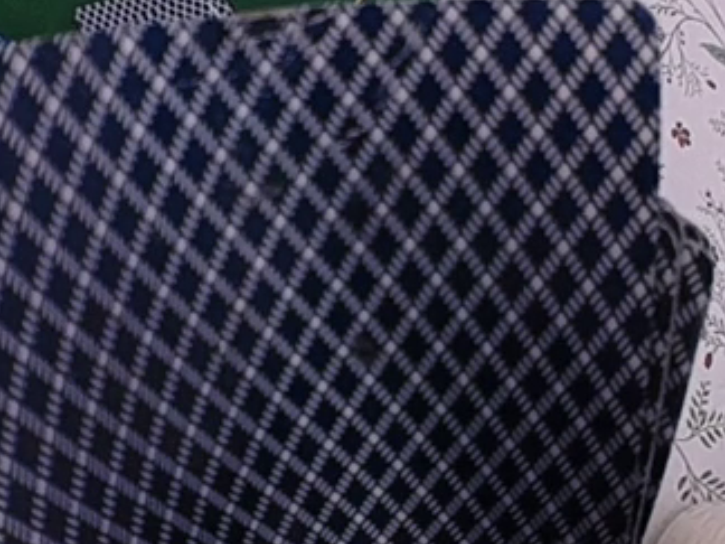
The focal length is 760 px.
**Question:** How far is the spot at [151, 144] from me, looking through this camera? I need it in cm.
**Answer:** 4.4 cm

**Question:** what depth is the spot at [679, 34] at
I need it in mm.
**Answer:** 450 mm

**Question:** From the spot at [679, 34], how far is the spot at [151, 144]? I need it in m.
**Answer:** 0.483 m

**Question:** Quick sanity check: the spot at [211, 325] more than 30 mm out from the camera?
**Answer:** yep

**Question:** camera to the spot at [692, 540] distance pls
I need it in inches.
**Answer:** 12.7 in

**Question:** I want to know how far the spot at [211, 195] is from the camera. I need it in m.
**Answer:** 0.046 m

